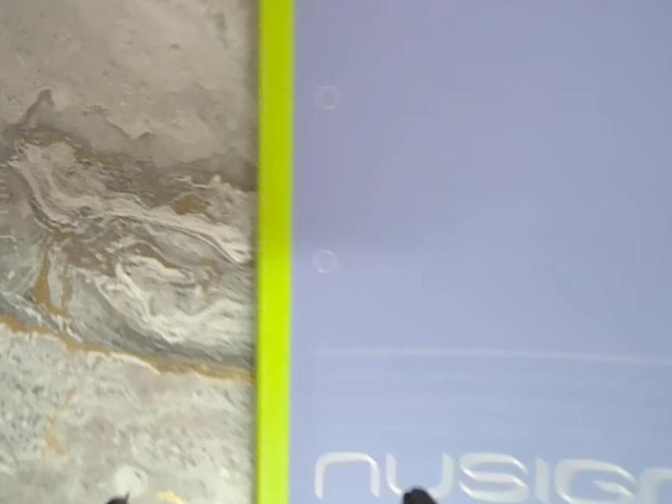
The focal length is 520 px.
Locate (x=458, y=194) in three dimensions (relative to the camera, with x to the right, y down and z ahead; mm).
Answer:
(38, -18, 176)

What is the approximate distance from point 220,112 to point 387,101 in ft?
0.17

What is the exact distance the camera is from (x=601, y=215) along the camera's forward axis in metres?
0.19

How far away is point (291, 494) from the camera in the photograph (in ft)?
0.57

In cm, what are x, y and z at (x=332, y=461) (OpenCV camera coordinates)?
(-0.3, 6.4, 17.5)

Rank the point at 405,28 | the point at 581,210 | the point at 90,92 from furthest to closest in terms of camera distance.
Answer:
the point at 581,210, the point at 405,28, the point at 90,92

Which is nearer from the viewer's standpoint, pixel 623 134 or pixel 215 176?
pixel 215 176

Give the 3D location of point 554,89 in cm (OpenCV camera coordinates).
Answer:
(7.0, -5.0, 17.9)

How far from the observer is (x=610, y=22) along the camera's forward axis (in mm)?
182

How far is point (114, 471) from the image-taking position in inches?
6.28

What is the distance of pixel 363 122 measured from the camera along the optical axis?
0.17 m

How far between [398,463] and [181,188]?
0.11m

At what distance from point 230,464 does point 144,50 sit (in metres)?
0.12

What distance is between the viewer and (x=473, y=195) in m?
0.18

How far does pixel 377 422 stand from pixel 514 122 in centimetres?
10.2

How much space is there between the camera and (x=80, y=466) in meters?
0.16

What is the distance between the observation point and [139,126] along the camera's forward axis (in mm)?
150

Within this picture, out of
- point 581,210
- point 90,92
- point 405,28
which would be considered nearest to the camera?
point 90,92

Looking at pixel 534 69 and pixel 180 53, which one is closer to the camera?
pixel 180 53

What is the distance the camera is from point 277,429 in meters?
0.17

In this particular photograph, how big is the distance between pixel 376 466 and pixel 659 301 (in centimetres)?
11.1

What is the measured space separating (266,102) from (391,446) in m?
0.11

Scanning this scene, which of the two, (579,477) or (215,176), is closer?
(215,176)
